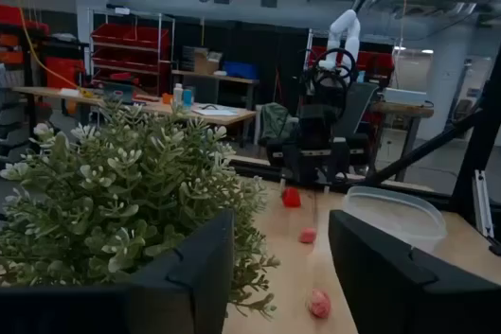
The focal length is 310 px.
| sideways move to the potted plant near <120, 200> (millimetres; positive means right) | -89 |
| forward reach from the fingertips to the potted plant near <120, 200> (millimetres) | 66 |
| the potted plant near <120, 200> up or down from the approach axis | down |
